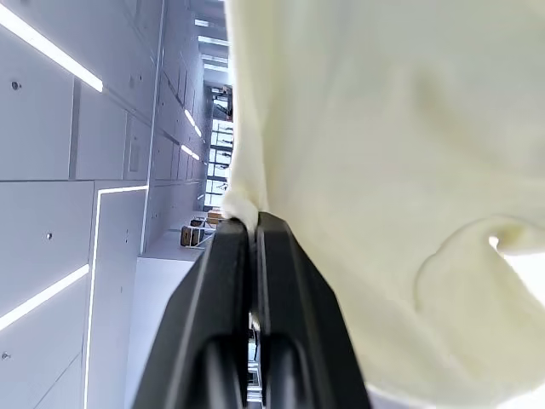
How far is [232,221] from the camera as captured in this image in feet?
0.26

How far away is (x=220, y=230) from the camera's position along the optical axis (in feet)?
0.24

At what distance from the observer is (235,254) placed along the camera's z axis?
2.68 inches

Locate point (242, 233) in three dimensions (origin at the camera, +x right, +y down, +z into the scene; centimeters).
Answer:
(-0.9, 0.5, 7.5)

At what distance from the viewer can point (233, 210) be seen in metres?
0.08

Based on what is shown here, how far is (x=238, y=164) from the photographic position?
3.41 inches

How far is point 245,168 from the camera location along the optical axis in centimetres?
8.7

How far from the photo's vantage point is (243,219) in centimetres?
7.9

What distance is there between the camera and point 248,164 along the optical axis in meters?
0.09

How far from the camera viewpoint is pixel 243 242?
0.237 ft
